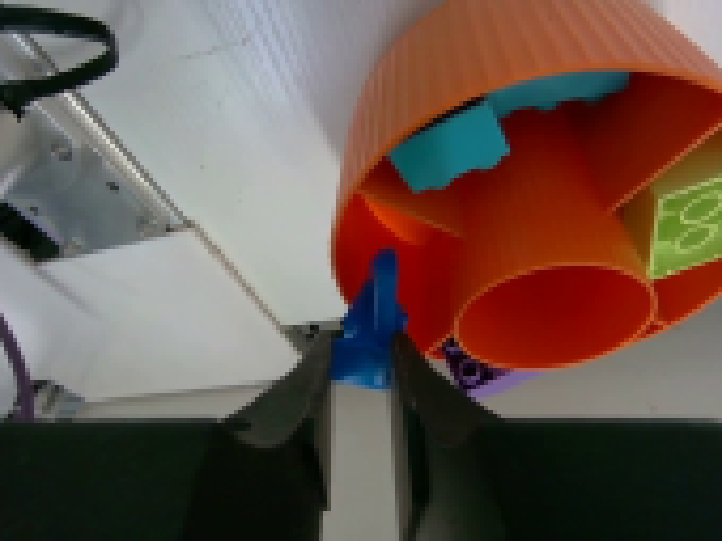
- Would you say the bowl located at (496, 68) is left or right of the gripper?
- The side of the gripper that the bowl located at (496, 68) is on is the right.
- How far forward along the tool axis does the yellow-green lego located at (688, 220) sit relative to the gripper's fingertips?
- Along the gripper's pointing direction, the yellow-green lego located at (688, 220) lies ahead of the fingertips by 2.5 centimetres.
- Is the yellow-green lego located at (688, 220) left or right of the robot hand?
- From the hand's current position, the yellow-green lego located at (688, 220) is to the right.
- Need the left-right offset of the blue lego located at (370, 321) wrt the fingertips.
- Centering the tool tip on the blue lego located at (370, 321) calls for a sideways translation of 0.3 centimetres right.
